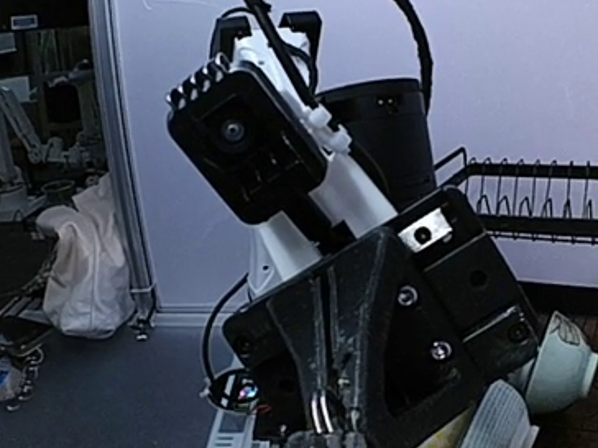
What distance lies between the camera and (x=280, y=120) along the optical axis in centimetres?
17.3

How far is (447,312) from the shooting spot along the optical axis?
186 millimetres

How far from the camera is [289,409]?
204mm

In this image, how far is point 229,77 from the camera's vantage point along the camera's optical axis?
0.167 m

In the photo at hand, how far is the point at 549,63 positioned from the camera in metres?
0.724

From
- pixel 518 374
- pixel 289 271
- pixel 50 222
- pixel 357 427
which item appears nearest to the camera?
pixel 357 427

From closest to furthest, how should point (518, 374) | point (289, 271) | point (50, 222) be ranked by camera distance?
1. point (289, 271)
2. point (518, 374)
3. point (50, 222)

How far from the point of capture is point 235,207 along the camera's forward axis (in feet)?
0.612

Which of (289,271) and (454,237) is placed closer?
(454,237)

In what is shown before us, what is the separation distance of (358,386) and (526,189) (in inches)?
25.95

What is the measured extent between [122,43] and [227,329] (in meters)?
0.662

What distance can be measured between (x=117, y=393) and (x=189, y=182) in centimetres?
32.0

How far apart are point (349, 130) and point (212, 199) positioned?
585 millimetres

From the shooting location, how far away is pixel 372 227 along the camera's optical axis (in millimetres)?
207

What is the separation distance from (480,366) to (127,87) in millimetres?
710

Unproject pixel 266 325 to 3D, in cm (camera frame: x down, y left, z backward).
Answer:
(3.5, 1.1, -19.2)

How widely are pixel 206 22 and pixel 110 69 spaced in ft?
0.515

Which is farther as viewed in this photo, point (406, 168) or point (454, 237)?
point (406, 168)

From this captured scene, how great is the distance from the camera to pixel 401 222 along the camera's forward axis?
0.651ft

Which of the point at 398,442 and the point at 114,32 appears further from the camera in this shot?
the point at 114,32

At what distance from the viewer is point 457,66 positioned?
0.735 meters

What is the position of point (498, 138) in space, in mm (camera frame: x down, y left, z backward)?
(-120, -290, -769)

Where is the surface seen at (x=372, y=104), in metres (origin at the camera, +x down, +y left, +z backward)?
(-0.056, -0.034, -0.254)
